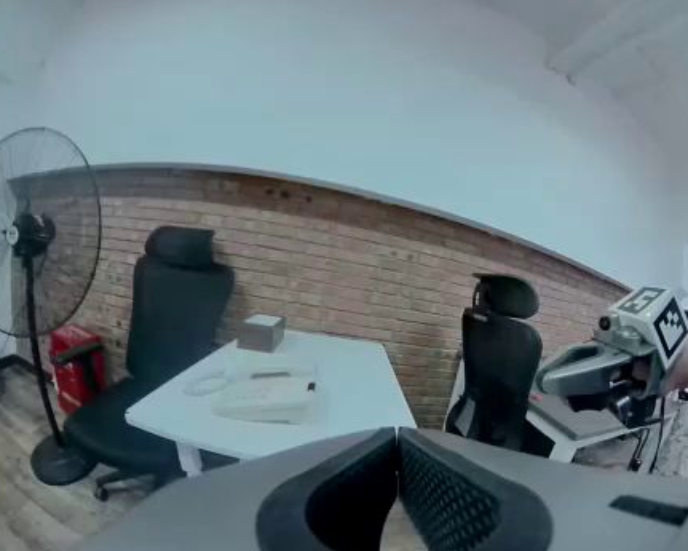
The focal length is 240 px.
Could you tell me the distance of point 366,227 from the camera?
3.893 feet

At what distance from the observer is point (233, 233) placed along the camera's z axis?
1191 millimetres

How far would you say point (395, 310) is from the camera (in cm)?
119.1

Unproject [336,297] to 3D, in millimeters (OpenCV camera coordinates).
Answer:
(-40, 109, 1189)

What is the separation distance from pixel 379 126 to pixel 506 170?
0.688m

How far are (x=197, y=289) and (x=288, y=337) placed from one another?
0.474m

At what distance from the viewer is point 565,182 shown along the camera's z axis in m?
1.044

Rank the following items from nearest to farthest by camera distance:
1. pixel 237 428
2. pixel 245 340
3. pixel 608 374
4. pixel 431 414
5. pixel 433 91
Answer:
pixel 608 374
pixel 237 428
pixel 245 340
pixel 433 91
pixel 431 414

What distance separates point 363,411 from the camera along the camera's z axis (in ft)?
1.717

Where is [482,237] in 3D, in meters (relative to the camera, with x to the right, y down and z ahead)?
(0.752, -0.230, 1.187)

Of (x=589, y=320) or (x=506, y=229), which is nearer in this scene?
(x=506, y=229)

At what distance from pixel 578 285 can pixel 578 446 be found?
4.424 ft

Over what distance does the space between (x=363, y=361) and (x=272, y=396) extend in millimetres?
479

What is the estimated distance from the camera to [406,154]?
1.049m

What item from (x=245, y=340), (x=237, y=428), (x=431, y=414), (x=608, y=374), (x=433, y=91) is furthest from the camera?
(x=431, y=414)

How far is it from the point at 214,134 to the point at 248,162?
242 millimetres

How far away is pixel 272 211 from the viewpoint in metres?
1.189

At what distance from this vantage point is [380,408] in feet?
1.784

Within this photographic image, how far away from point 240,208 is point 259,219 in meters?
0.118

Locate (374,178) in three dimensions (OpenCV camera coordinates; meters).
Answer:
(0.125, -0.438, 1.052)

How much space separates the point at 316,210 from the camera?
1.187m

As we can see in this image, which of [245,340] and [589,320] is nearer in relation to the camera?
[245,340]

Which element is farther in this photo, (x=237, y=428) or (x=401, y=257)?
(x=401, y=257)
